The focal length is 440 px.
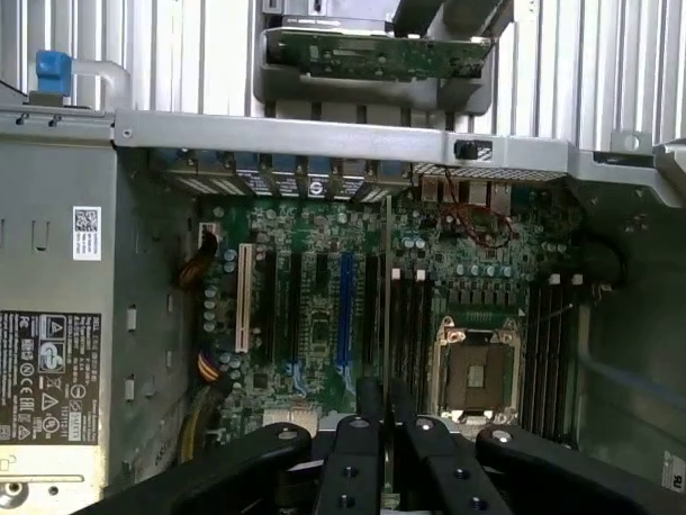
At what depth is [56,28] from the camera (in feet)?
1.19

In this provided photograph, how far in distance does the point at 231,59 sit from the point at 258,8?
4.9 centimetres

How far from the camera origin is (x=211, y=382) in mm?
299

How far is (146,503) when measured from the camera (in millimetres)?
75

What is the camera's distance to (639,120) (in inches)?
16.16

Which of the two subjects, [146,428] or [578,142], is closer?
[146,428]

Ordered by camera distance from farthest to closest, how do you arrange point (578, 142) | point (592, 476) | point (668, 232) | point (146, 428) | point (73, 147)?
1. point (578, 142)
2. point (668, 232)
3. point (146, 428)
4. point (73, 147)
5. point (592, 476)

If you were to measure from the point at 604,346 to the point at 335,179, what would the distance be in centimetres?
26.8

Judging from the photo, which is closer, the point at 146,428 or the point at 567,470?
the point at 567,470

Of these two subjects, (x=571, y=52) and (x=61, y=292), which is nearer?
(x=61, y=292)

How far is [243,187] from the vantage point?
312 millimetres

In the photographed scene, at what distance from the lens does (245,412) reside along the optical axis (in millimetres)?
365

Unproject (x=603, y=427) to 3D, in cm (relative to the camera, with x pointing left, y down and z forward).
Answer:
(-21.2, 13.9, 35.3)

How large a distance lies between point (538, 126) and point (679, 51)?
15.9cm

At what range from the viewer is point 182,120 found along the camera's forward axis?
0.690ft

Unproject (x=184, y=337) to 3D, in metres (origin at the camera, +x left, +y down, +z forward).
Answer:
(0.122, 0.062, 0.341)

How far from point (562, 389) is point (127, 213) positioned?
37.2cm

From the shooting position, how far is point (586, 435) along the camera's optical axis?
1.225 ft

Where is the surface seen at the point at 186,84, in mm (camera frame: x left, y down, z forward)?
(132, -145, 373)

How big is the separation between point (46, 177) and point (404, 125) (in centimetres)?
27.8

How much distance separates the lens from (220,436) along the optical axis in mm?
365

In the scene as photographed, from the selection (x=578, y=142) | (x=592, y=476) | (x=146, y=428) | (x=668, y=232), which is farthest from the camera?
(x=578, y=142)

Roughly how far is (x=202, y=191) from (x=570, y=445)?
1.236 ft
